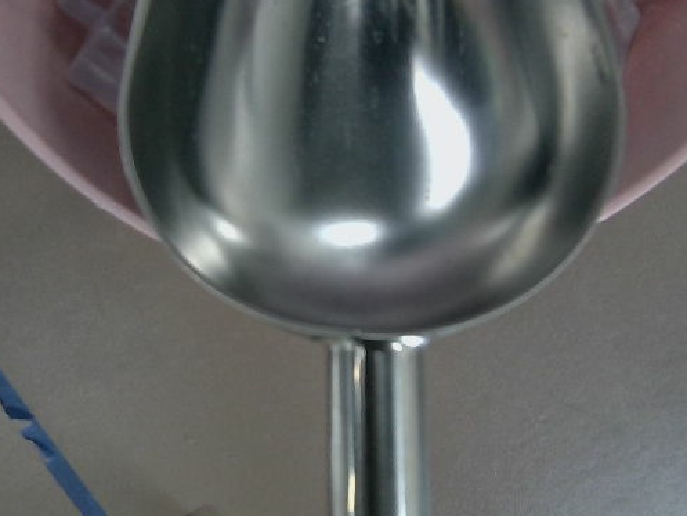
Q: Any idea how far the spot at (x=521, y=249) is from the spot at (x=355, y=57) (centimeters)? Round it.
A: 5cm
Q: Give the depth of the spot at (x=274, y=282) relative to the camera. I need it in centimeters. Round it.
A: 13cm
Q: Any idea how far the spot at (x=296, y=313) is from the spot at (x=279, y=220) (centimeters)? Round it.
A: 2cm
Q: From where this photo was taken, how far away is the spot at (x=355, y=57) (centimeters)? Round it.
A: 13cm
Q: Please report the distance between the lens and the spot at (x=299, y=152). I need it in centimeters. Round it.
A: 13cm
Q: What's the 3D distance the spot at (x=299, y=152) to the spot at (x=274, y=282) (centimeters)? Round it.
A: 3cm
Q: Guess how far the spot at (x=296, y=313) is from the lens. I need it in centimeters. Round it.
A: 13cm
